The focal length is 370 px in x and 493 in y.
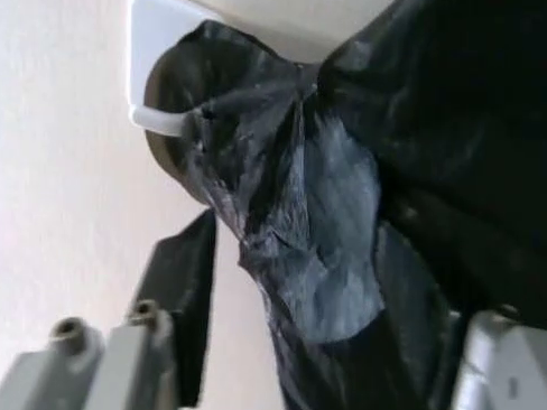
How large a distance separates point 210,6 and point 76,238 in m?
0.156

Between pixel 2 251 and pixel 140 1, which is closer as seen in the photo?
pixel 140 1

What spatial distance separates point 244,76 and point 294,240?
0.047 m

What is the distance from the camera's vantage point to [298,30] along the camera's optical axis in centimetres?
14.2

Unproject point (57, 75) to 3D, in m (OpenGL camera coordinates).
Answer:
(-0.113, 0.051, -0.185)

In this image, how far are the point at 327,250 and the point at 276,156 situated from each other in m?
0.030

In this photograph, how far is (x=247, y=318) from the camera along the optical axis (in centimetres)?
21.5

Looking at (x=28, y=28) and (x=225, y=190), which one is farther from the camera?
(x=28, y=28)

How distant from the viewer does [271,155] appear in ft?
0.415

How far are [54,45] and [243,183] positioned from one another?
0.404 feet

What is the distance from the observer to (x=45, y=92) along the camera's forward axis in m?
0.192

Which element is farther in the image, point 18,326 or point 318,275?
point 18,326

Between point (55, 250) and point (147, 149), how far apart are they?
0.117 meters

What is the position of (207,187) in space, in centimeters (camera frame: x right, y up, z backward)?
(-2.5, 0.5, -13.9)

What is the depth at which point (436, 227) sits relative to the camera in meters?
0.118

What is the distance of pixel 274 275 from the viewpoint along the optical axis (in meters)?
0.128

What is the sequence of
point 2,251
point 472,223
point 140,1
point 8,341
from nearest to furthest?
point 472,223, point 140,1, point 2,251, point 8,341

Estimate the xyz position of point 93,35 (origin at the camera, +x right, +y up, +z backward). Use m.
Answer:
(-0.085, 0.060, -0.169)

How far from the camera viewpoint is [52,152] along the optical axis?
20.8 centimetres

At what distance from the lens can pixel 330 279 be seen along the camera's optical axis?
0.407 feet

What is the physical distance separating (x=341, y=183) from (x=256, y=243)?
1.31 inches

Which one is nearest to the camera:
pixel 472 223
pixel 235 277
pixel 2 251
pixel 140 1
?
pixel 472 223

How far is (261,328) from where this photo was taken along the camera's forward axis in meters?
0.215
